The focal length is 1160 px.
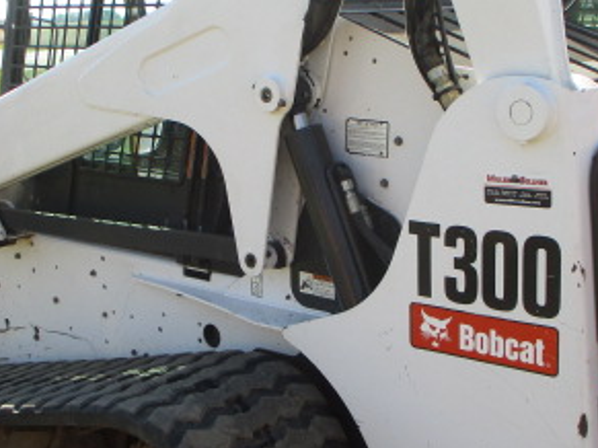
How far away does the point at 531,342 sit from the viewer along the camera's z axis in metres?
2.41

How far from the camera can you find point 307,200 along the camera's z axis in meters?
2.83

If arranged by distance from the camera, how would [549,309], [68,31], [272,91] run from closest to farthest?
[549,309] → [272,91] → [68,31]

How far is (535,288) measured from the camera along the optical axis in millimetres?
2389

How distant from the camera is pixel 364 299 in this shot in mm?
2735

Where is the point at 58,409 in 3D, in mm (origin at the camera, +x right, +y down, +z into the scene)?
(-610, 471, 2950)

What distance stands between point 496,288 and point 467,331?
13 centimetres

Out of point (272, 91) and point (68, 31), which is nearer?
point (272, 91)

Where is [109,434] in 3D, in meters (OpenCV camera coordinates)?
(-0.52, 0.57, 3.17)

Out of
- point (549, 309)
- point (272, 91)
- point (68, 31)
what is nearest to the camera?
point (549, 309)

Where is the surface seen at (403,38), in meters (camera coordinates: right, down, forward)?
(0.25, -0.45, 2.82)

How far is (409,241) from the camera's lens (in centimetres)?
259

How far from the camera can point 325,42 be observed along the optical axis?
287 cm

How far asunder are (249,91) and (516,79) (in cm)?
75

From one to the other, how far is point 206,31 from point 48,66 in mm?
956

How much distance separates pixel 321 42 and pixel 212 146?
391 millimetres

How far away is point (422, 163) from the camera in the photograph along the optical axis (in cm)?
269

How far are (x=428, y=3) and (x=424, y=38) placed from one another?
0.26 ft

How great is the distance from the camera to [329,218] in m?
2.79

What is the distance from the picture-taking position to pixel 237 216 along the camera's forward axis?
297cm

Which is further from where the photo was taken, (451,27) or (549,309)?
(451,27)

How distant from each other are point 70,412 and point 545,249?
4.16ft

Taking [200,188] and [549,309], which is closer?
[549,309]
